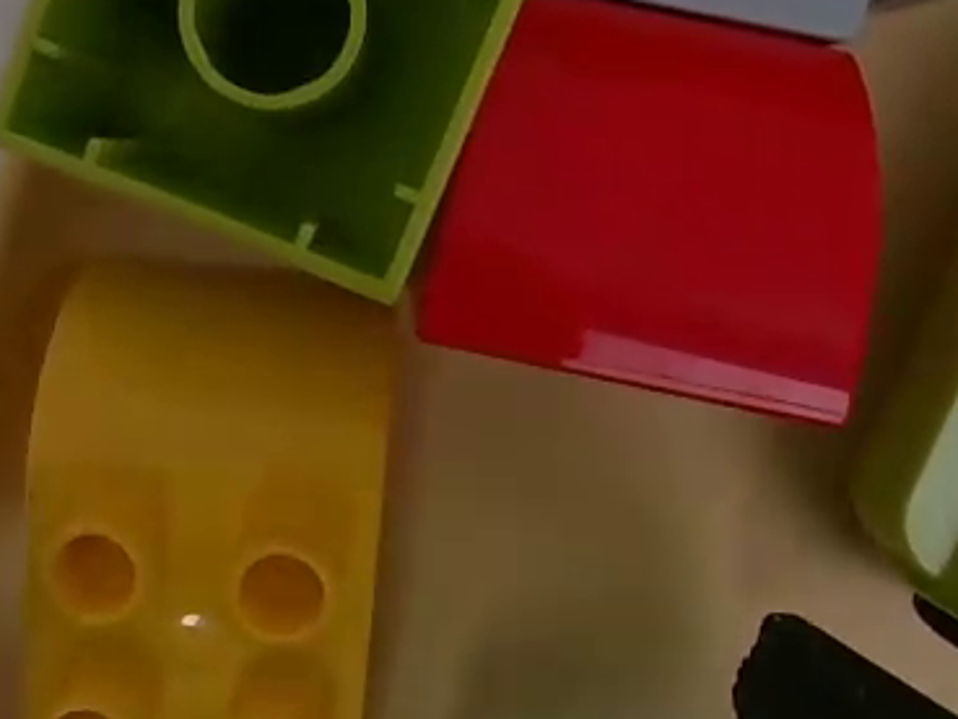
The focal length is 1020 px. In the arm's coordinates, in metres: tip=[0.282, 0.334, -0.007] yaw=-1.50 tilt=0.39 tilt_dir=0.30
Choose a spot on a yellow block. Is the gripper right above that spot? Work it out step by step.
Yellow block: pixel (206, 567)
Where the gripper would land: (336, 670)
Error right in the picture ≈ -0.011 m
Error up in the picture ≈ 0.012 m
Picture right, in the arm's axes = (cos(yaw), sin(yaw)) = (cos(-1.50), sin(-1.50)) = (0.071, -0.997)
Picture up, in the arm's axes = (-sin(yaw), cos(yaw)) = (0.997, 0.071)
Move = error right * picture right + error up * picture up = -0.011 * (0.071, -0.997) + 0.012 * (0.997, 0.071) = (0.011, 0.012) m
New position = tip + move = (0.282, 0.334) + (0.011, 0.012) = (0.293, 0.346) m
Length of the move = sqrt(0.011^2 + 0.012^2) = 0.016 m
Lined up (within 0.02 m)? 0.016 < 0.02, so yes
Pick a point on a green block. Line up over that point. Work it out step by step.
Green block: pixel (476, 9)
Where the gripper would land: (336, 670)
Error right in the picture ≈ 0.012 m
Error up in the picture ≈ 0.057 m
Picture right, in the arm's axes = (cos(yaw), sin(yaw)) = (cos(-1.50), sin(-1.50)) = (0.071, -0.997)
Picture up, in the arm's axes = (-sin(yaw), cos(yaw)) = (0.997, 0.071)
Move = error right * picture right + error up * picture up = 0.012 * (0.071, -0.997) + 0.057 * (0.997, 0.071) = (0.058, -0.008) m
New position = tip + move = (0.282, 0.334) + (0.058, -0.008) = (0.340, 0.326) m
Length of the move = sqrt(0.058^2 + (-0.008)^2) = 0.059 m
Already lined up (within 0.02 m)? 0.059 >= 0.02, so no
